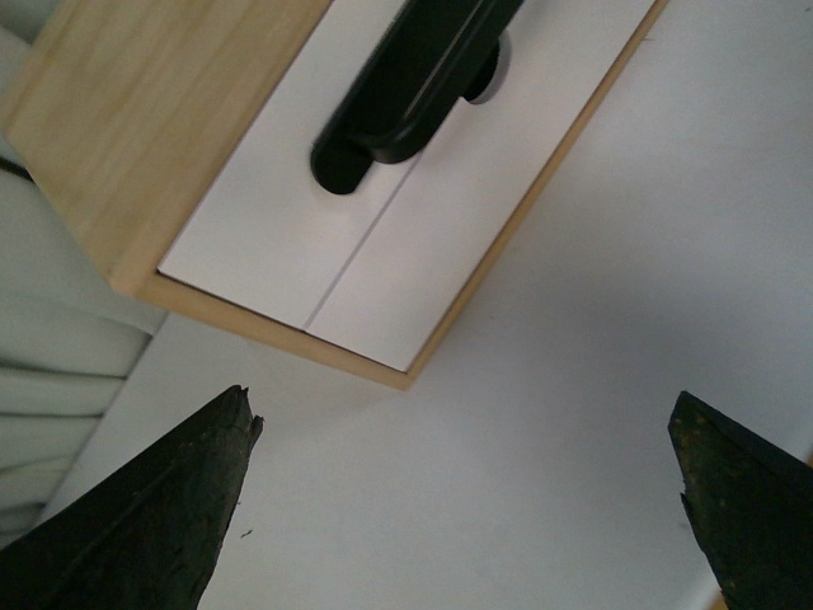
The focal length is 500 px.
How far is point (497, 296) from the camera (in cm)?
35.2
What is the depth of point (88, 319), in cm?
48.0
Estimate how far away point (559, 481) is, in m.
0.29
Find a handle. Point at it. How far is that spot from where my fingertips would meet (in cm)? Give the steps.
Where the fingertips would meet: at (448, 412), depth ≈ 10.2 cm
Handle: at (438, 43), depth ≈ 19.8 cm
Forward = object depth - fingertip depth = 19.8 - 10.2 = 9.6 cm
Right of the fingertips ≈ 0.5 cm
Down from the fingertips ≈ -12.7 cm
Distance = sqrt(forward^2 + right^2 + down^2) = sqrt(9.6^2 + 0.5^2 + (-12.7)^2) = 15.9 cm
